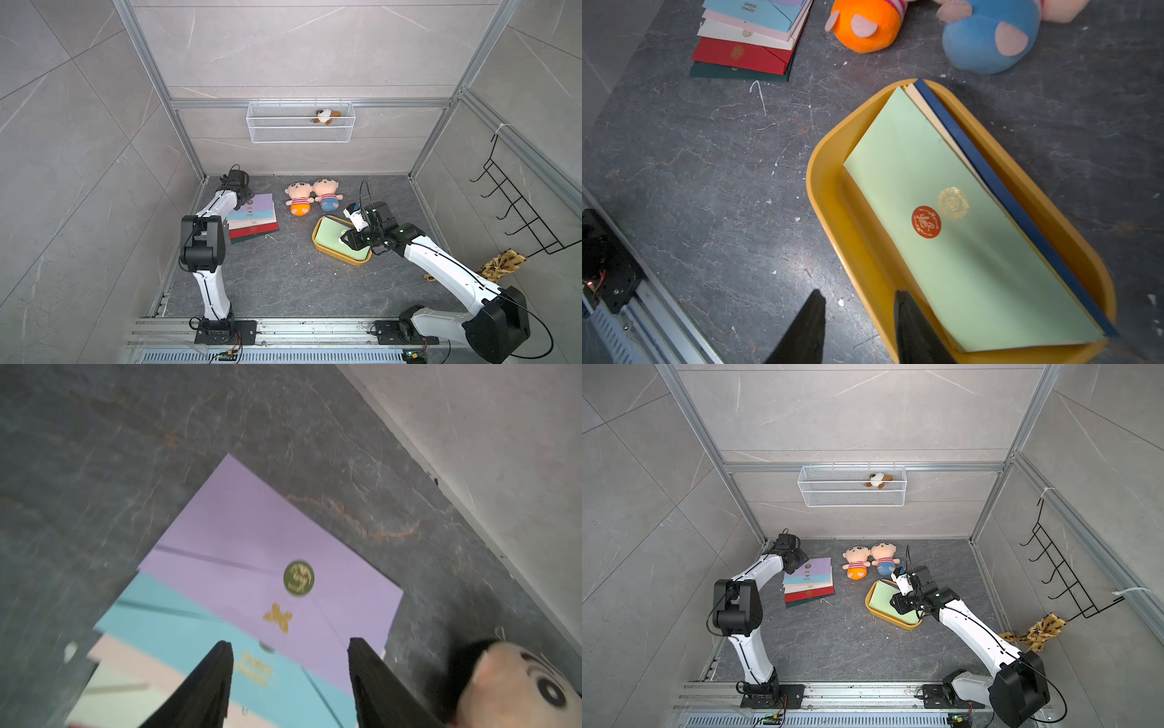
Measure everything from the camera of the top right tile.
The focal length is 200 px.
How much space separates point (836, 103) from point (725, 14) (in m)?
0.297

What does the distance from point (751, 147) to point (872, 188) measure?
0.683ft

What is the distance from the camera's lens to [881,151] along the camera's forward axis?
0.702ft

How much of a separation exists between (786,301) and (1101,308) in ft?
0.956

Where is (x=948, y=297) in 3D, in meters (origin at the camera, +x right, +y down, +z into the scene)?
(0.079, 0.098, 0.186)

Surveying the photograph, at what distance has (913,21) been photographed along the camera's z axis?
27.8 cm

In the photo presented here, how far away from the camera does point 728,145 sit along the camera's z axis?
0.327 m

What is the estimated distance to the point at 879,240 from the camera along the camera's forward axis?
0.240 meters

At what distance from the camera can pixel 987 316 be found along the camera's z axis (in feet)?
0.545

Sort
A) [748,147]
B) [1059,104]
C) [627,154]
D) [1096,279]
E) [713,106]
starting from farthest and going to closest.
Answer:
1. [627,154]
2. [713,106]
3. [748,147]
4. [1059,104]
5. [1096,279]

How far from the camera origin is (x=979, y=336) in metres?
0.174

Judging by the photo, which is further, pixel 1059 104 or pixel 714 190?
pixel 714 190

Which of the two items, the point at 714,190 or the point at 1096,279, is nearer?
the point at 1096,279

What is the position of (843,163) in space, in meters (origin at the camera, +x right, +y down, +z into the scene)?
(-0.024, -0.022, 0.252)

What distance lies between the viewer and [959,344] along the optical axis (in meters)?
0.192

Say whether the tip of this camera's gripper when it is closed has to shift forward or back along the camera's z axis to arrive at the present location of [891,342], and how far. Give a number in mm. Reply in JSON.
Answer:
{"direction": "forward", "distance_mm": 72}

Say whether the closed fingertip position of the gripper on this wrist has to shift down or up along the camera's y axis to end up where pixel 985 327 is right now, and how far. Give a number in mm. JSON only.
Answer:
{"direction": "down", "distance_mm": 62}

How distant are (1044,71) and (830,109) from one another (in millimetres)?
257

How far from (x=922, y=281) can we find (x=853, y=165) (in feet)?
0.455

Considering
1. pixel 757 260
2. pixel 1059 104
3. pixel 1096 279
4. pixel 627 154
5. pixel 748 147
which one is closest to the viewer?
pixel 1096 279

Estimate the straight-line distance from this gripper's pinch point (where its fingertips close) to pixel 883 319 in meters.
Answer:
0.104

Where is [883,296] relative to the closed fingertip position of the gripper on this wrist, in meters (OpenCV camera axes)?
(0.019, 0.053, 0.104)

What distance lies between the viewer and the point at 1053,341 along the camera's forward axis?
0.460 ft

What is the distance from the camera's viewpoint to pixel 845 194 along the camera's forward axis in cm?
25.7

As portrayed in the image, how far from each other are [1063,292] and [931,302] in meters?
0.102

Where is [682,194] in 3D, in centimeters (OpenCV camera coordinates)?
(-29.7, 1.8, 33.6)

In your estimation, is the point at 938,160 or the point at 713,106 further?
the point at 713,106
